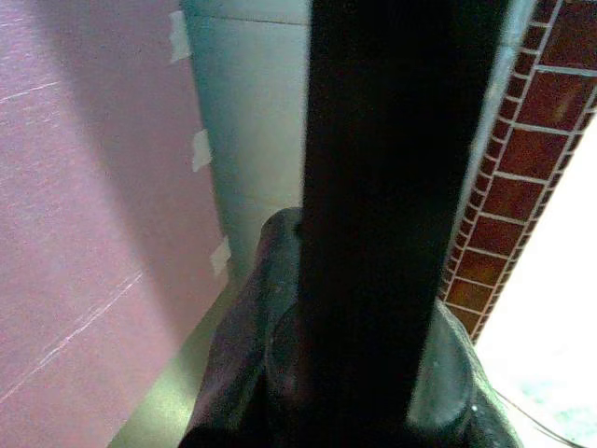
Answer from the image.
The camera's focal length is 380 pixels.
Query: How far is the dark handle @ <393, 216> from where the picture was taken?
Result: 2 inches.
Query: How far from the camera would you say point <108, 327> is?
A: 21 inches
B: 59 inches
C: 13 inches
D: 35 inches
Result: C
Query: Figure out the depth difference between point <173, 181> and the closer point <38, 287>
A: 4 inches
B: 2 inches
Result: A
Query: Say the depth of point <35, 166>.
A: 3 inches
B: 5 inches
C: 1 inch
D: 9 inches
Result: D
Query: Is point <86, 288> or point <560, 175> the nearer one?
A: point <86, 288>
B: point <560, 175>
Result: A
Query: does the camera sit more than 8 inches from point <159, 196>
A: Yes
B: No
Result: A
